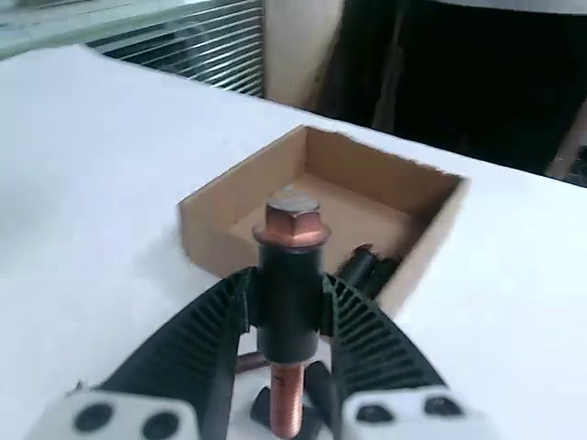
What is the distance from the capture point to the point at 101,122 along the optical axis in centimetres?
50.3

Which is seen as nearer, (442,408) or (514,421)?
(442,408)

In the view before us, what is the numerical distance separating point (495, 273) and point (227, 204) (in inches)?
8.33

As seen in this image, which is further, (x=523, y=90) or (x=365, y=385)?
(x=523, y=90)

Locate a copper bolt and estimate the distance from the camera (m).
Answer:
(293,225), 0.116 m

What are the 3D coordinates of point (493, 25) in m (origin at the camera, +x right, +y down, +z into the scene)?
(0.320, -0.326, 0.693)

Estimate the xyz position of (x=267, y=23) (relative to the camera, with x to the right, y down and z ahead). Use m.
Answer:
(-0.085, -0.476, 1.002)

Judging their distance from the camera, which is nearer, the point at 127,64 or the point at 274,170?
the point at 274,170

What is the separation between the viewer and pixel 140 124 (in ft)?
1.634

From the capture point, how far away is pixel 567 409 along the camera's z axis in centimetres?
23.4

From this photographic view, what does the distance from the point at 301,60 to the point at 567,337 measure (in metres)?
1.036

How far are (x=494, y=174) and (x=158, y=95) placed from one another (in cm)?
43.7

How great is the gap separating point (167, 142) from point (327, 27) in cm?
90.2

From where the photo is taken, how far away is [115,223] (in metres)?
0.356

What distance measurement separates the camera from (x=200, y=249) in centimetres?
29.7

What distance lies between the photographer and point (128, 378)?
0.084 meters

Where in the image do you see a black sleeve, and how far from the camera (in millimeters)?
(289,315), 125 millimeters

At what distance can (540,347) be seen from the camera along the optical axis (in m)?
0.267

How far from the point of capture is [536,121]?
29.67 inches
